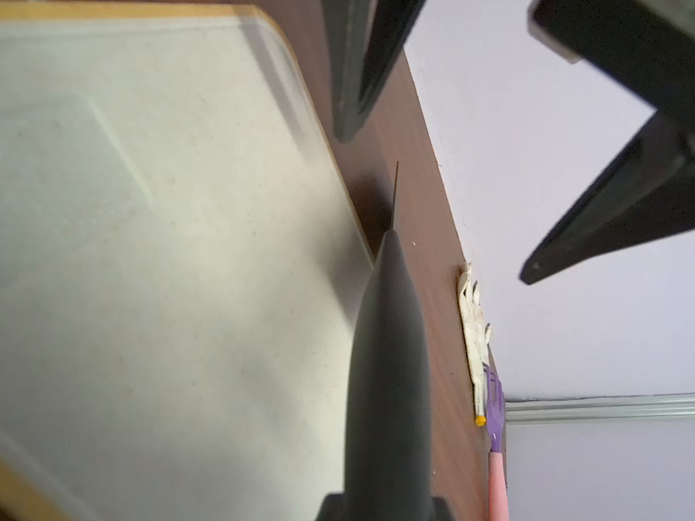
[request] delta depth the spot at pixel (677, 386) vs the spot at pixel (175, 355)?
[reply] 541 millimetres
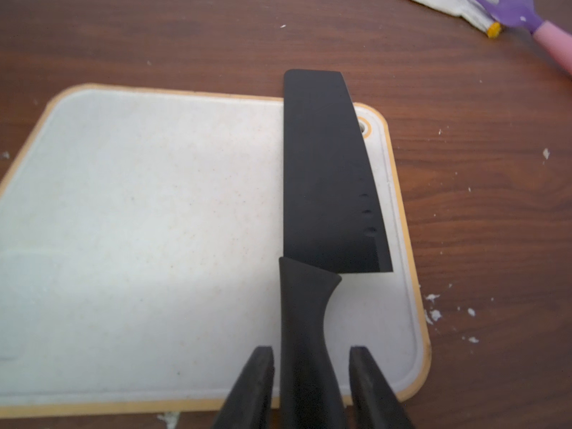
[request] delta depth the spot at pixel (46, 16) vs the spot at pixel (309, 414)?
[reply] 202 millimetres
